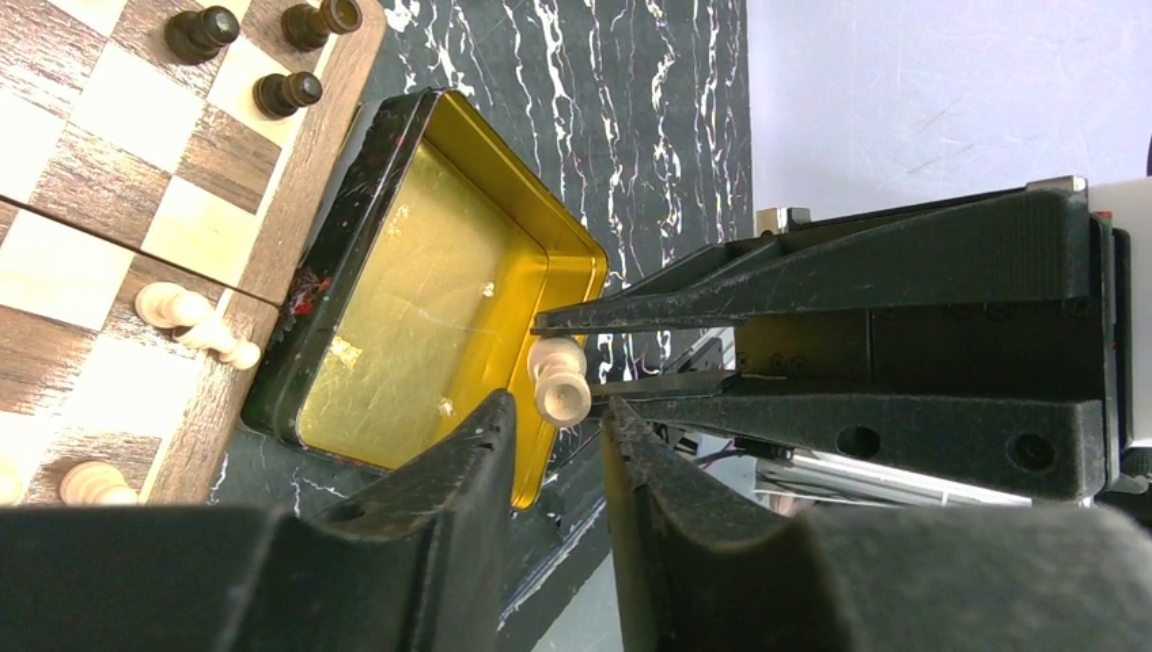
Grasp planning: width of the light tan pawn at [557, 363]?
1.2 centimeters
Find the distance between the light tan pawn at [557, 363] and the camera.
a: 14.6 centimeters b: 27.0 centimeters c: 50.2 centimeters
a
